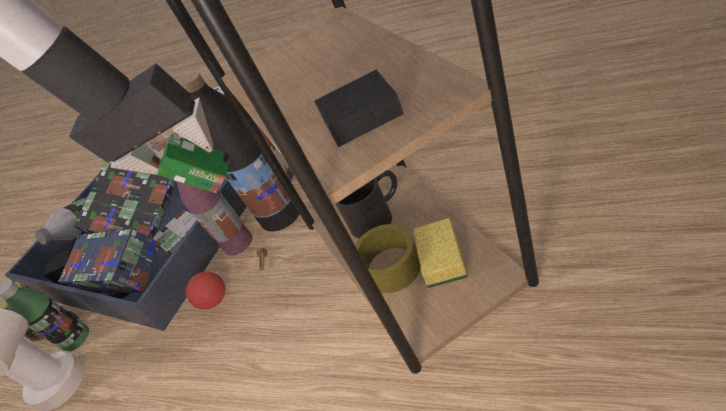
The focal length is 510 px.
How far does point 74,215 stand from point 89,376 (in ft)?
1.085

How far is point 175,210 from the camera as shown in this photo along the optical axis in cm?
109.2

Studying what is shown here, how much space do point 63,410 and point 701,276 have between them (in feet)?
3.106

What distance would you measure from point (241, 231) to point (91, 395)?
35.3cm

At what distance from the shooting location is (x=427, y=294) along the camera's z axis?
28.48 inches

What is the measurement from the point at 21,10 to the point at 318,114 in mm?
272

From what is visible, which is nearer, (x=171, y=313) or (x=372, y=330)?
(x=372, y=330)

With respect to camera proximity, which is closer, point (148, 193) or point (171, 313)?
point (171, 313)

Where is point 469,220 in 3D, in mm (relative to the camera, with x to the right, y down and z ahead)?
(168, 24, 805)

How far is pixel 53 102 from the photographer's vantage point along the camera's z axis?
1815mm

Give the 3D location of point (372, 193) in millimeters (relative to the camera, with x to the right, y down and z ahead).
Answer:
(15, -19, 781)

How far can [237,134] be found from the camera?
80.0 centimetres

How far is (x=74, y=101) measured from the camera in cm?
46.1

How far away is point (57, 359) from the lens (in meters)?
0.853

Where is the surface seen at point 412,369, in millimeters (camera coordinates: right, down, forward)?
(63, 210, 652)

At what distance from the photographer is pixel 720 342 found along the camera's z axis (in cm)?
56.6

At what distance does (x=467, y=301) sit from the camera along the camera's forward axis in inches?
27.31

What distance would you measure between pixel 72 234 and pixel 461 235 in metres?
0.763

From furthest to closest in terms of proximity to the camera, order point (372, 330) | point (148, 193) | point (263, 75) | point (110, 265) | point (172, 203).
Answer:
point (172, 203)
point (148, 193)
point (110, 265)
point (372, 330)
point (263, 75)

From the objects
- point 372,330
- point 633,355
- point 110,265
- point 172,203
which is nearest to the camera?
point 633,355

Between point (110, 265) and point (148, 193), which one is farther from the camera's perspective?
point (148, 193)

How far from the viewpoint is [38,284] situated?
0.955 metres

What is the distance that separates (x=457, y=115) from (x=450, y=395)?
353 millimetres
